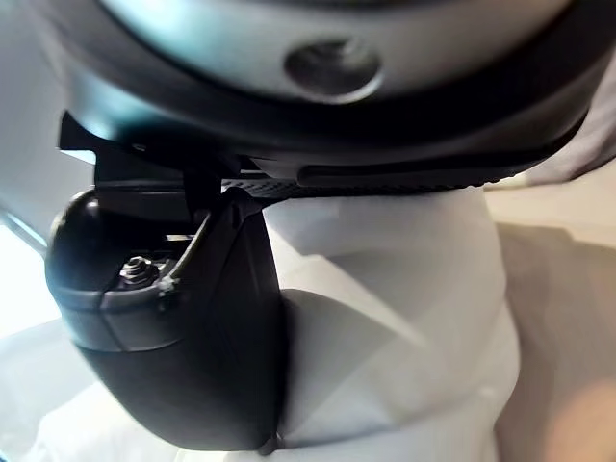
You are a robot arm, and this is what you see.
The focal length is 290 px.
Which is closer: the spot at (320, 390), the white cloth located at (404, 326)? spot at (320, 390)
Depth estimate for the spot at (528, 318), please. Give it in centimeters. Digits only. 11.5
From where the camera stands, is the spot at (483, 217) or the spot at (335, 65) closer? spot at (335, 65)
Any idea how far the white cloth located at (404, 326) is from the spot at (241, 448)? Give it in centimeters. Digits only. 7.5
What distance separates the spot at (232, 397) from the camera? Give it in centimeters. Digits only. 6.3
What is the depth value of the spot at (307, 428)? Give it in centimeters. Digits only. 9.8
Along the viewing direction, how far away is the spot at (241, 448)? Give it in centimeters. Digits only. 9.9
